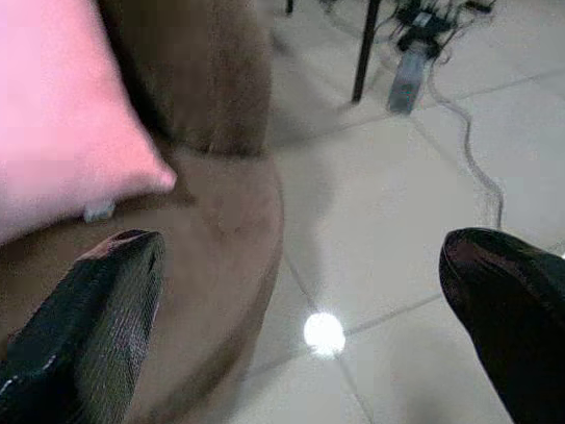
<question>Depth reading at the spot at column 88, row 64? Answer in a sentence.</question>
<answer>The range from the camera to the spot at column 88, row 64 is 461 millimetres.</answer>
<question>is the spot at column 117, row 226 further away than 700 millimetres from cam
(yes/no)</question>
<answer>No</answer>
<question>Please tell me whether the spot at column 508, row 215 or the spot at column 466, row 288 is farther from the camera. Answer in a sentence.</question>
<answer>Out of the spot at column 508, row 215 and the spot at column 466, row 288, the one further from the camera is the spot at column 508, row 215.</answer>
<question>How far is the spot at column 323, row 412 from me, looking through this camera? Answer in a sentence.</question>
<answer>From the lens, the spot at column 323, row 412 is about 749 millimetres away.</answer>
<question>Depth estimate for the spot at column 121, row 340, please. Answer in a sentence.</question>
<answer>From where the picture was taken, the spot at column 121, row 340 is about 73 millimetres away.</answer>
